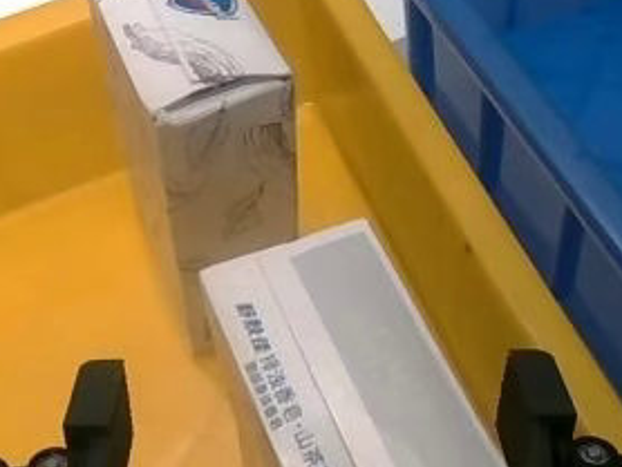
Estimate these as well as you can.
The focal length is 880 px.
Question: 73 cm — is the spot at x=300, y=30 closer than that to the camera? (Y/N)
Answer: Y

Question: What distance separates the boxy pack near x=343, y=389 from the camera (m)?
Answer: It's about 0.146 m away.

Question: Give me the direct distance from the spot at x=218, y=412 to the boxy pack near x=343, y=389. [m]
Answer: Approximately 0.121 m.

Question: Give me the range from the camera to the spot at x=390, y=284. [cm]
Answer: 15.9 cm or so.

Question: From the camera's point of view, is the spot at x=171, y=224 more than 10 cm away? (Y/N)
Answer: Y

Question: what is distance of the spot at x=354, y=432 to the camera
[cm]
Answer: Somewhere near 14.1 cm.

